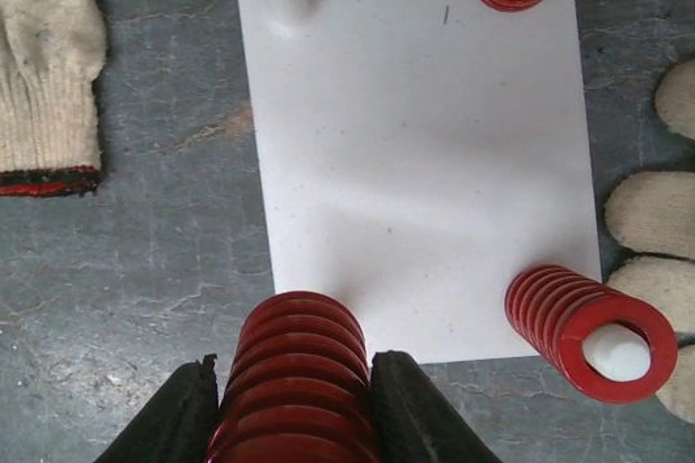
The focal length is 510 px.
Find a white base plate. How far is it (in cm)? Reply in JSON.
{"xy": [426, 144], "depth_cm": 18.8}
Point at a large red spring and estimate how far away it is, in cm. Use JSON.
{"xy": [293, 407], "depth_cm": 8.1}
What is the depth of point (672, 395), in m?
0.18
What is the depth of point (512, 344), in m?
0.19
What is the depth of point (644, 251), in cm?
18.8
